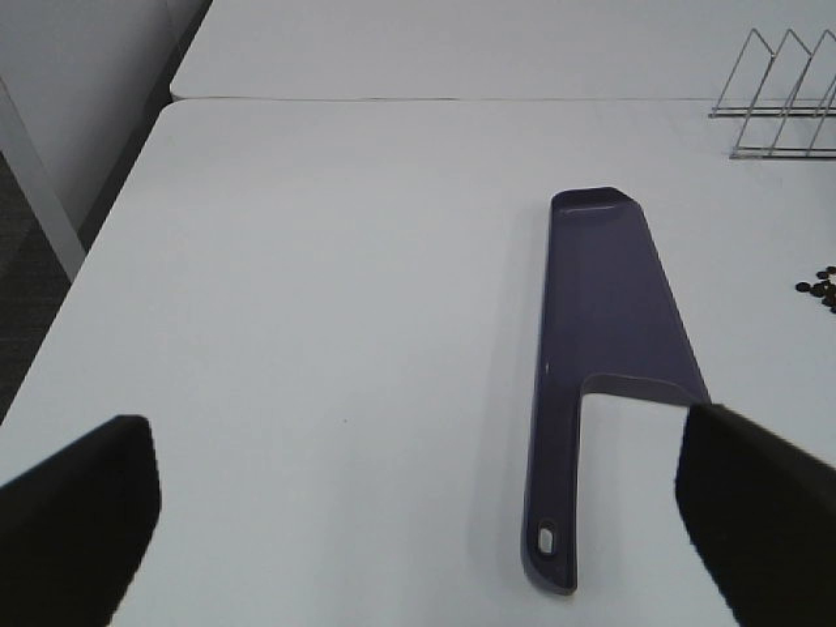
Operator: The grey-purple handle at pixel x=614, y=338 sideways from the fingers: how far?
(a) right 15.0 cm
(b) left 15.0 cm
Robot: a
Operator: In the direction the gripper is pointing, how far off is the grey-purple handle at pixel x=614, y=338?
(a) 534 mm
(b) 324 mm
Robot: b
